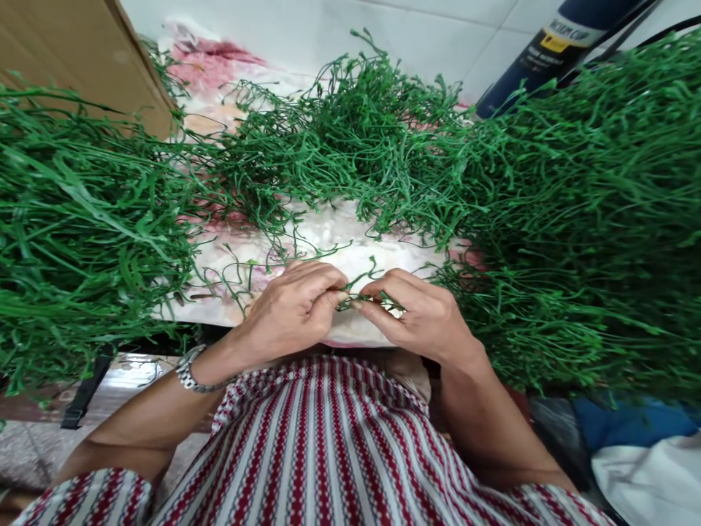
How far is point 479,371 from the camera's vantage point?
0.691ft

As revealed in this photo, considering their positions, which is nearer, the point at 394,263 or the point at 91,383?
the point at 394,263

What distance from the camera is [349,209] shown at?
0.335 m

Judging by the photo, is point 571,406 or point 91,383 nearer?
point 91,383

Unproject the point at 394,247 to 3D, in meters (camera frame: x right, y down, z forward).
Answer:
(0.060, -0.030, 0.330)

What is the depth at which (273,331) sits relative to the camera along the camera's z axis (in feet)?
0.512

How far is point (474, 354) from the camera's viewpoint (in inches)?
8.19

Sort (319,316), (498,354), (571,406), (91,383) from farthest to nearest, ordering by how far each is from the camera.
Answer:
(571,406) → (91,383) → (498,354) → (319,316)

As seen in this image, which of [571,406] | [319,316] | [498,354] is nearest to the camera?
[319,316]

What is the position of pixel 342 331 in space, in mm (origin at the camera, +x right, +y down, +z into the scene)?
(-11, 106, 272)

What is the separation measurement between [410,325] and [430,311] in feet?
0.087

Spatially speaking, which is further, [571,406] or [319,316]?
[571,406]

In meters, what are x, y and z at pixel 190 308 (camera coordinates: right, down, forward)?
(-0.181, 0.068, 0.243)

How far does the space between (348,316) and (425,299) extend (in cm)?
11.8

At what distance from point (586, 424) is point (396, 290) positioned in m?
0.954

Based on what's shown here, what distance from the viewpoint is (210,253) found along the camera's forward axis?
0.271 meters

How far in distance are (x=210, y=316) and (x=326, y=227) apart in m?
0.204

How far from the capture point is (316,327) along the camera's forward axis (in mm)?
162

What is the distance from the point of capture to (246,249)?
283mm

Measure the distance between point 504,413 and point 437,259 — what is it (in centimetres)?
21.3

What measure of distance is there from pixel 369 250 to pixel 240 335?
0.693ft

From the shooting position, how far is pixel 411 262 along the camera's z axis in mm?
326

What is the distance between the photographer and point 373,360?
0.433 m
